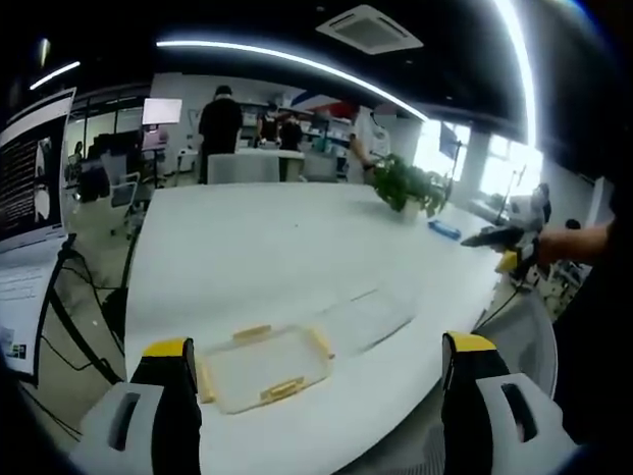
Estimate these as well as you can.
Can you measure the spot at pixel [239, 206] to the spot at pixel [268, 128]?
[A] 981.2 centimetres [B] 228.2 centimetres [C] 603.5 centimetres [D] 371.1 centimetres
[D]
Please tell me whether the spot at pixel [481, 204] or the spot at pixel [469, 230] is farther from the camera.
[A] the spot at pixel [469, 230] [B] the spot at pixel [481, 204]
[B]
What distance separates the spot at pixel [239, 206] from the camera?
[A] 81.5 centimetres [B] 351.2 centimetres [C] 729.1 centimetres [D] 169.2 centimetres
[A]
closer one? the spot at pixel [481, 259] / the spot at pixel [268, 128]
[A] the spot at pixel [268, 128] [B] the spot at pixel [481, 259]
[B]
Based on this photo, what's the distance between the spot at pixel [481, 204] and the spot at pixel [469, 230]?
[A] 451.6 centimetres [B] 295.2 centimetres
[B]
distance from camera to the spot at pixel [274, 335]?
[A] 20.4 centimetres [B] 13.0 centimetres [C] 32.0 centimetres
[C]
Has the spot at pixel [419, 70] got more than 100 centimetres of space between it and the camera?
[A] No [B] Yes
[B]
